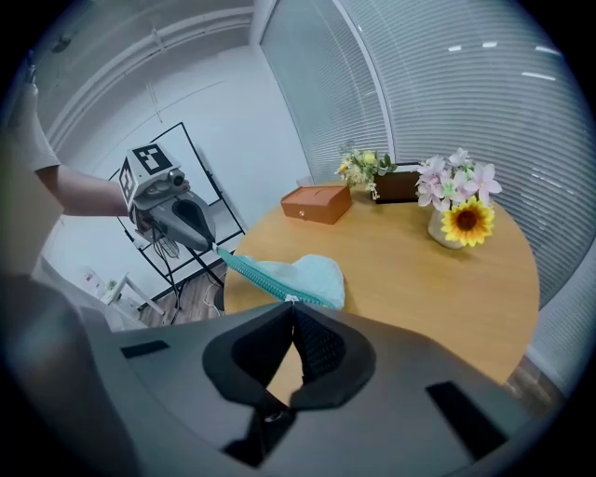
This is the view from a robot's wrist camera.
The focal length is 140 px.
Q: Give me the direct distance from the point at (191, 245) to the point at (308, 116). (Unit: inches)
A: 61.7 inches.
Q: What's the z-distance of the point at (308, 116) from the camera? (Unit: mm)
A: 1156 millimeters.
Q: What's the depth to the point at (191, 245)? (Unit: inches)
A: 7.1 inches.
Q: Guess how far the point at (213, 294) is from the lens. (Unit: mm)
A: 1519 millimeters.
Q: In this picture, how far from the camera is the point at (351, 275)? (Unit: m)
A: 0.278 meters.
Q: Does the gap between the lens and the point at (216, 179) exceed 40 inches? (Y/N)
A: Y.
